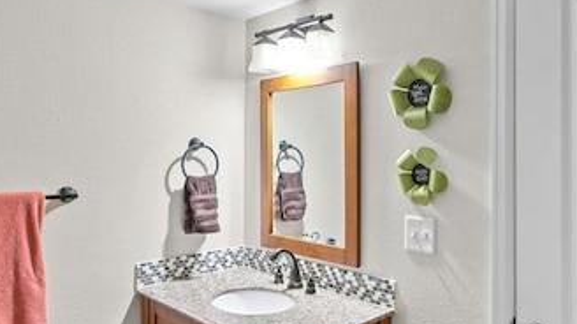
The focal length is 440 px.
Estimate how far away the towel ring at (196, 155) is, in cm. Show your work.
Opposite edges: (179, 159), (219, 159)
Actual span ≈ 18.2 cm
Apparent span = 219 - 179 = 40 px
Distance = focal length * actual span / apparent span = 440 * 18.2 / 40 = 200.2 cm
